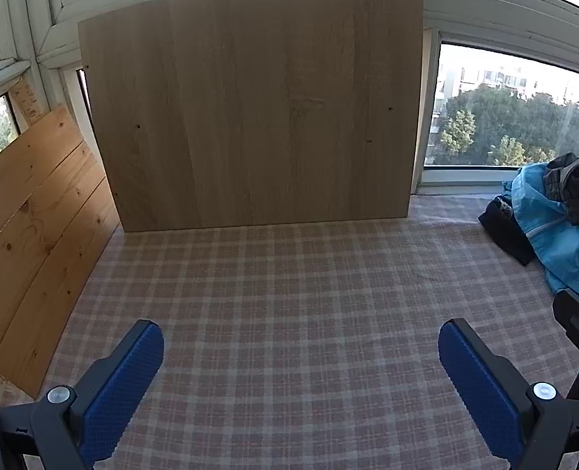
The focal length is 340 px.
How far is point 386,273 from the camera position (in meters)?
0.48

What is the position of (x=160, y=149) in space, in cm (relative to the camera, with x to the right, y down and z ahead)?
(-20.4, -13.3, 49.1)

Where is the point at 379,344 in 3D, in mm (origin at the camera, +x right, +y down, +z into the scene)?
(111, 138, 397)

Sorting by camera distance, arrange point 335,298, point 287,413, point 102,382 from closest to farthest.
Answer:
point 102,382
point 287,413
point 335,298

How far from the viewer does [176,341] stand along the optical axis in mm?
418

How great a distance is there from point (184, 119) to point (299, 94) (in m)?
0.17

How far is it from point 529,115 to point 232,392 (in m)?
0.76

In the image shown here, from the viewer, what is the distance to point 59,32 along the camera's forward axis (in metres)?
0.38

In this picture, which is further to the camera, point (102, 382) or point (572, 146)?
point (572, 146)

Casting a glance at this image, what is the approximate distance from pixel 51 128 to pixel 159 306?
0.36 meters

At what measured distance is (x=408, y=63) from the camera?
424 millimetres

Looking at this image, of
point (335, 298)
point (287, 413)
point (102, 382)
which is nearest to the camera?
point (102, 382)

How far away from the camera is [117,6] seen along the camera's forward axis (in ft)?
1.22

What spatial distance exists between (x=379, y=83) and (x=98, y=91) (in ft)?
1.42

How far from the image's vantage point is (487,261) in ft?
1.58

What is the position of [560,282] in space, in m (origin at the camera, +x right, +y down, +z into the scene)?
(0.432, 0.082, 0.406)

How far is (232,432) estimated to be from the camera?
1.056 ft

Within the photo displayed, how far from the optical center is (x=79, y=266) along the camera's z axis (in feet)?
1.59

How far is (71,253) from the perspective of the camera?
0.47 metres

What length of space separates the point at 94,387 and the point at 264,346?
0.35 metres

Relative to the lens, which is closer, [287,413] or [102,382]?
[102,382]

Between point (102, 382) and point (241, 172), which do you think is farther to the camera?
point (241, 172)

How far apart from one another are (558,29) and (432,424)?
675 mm
